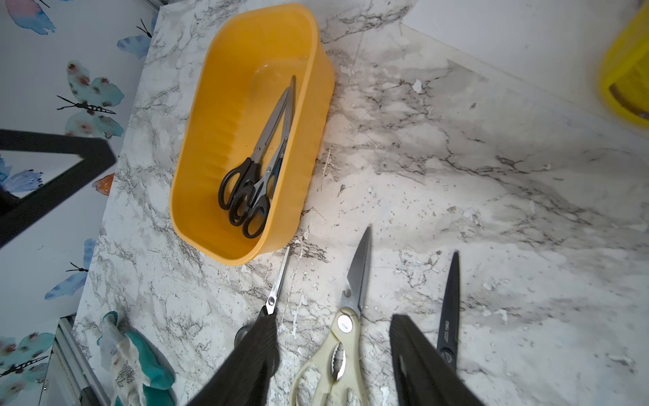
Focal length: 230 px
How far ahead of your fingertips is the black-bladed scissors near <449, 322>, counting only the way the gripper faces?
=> Looks like 6.0 centimetres.
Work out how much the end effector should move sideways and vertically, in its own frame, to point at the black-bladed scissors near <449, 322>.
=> Go 9.8 centimetres to the right and 7.3 centimetres down.
